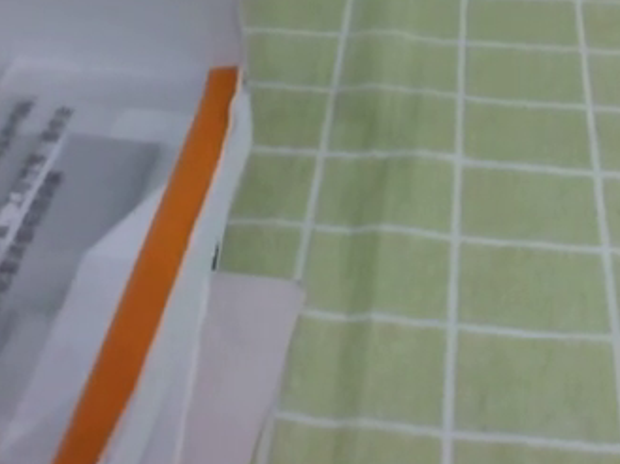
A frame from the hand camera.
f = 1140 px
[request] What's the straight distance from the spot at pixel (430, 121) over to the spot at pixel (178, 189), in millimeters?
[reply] Just about 204 millimeters.
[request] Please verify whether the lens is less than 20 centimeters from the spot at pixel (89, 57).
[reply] No
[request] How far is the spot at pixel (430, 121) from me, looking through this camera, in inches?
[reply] It's roughly 16.1 inches from the lens.
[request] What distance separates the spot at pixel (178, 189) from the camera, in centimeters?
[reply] Depth: 22.0 centimeters.
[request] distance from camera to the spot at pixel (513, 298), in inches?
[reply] About 13.5 inches.
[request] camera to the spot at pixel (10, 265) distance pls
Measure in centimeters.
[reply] Around 20.6 centimeters.
